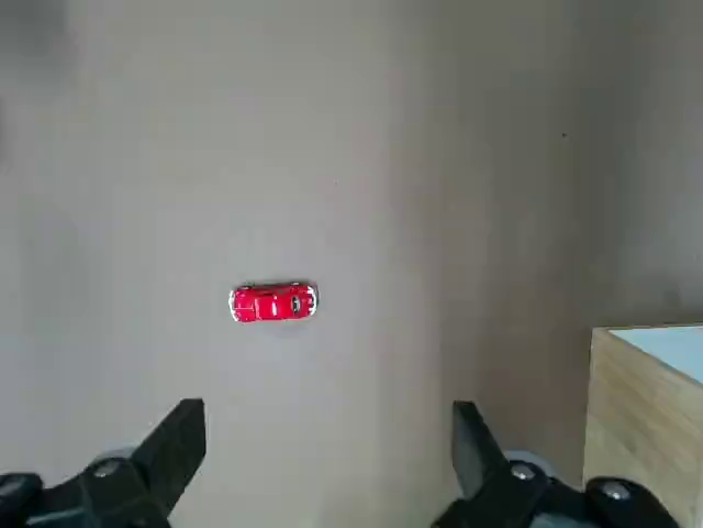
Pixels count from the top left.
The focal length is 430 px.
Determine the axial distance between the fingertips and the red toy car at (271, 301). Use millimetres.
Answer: about 394 mm
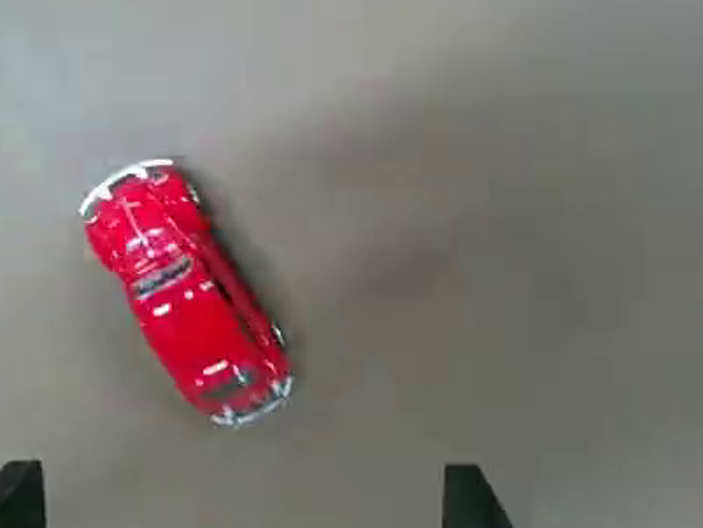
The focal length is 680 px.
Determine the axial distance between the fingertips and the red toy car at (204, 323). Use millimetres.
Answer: about 106 mm
